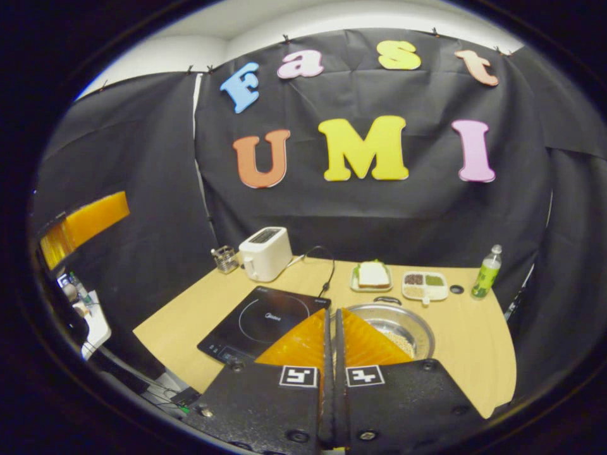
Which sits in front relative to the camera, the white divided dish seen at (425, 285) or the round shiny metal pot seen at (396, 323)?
the round shiny metal pot

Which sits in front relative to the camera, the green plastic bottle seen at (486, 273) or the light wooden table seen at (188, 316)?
the green plastic bottle

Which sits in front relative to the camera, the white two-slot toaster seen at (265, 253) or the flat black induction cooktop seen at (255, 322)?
the flat black induction cooktop

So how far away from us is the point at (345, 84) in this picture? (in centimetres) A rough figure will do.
69 cm

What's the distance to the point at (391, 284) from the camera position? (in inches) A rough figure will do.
25 in

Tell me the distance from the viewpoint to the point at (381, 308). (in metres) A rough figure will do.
0.47 m

